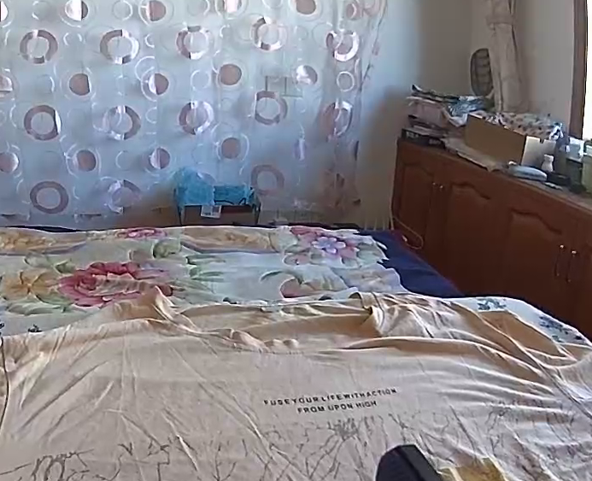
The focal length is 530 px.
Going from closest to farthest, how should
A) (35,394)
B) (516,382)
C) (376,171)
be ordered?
(35,394)
(516,382)
(376,171)

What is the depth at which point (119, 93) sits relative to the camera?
1910mm

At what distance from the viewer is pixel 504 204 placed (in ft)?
5.735

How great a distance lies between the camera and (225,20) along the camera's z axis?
6.450 feet

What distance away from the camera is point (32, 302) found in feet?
3.257

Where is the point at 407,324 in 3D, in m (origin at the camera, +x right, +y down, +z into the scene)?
(0.103, 0.072, 0.469)

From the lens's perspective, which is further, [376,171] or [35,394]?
[376,171]

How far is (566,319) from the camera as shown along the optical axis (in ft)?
4.799

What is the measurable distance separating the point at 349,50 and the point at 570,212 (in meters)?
1.125

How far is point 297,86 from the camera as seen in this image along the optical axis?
2.126 meters

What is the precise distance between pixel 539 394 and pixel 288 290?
33.43 inches

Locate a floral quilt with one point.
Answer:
[133,278]

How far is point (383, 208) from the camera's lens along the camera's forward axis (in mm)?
2432

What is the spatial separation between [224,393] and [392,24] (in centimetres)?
219.3

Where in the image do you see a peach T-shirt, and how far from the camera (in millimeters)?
[168,415], 317 millimeters

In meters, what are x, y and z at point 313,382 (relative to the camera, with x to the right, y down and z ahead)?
(0.015, 0.102, 0.378)

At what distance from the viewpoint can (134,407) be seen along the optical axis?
32.0 cm

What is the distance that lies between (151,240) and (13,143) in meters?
0.924
